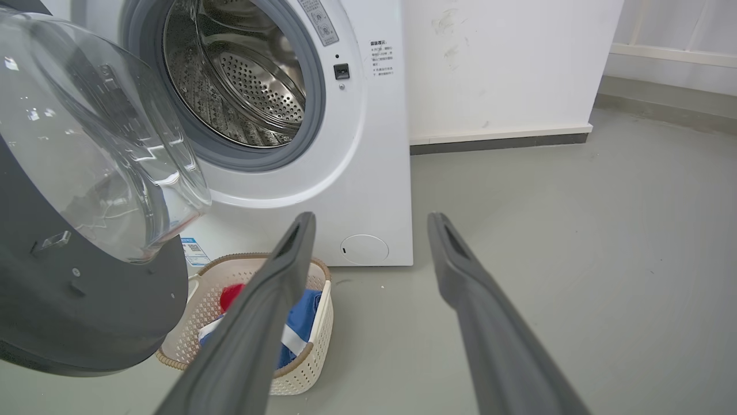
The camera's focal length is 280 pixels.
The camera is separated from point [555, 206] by 814mm.
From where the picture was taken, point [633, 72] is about 1247mm away.
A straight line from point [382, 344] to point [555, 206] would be 634mm long.
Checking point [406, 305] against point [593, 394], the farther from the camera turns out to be point [406, 305].
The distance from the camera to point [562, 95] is 961mm.
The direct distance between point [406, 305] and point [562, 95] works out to 899mm.
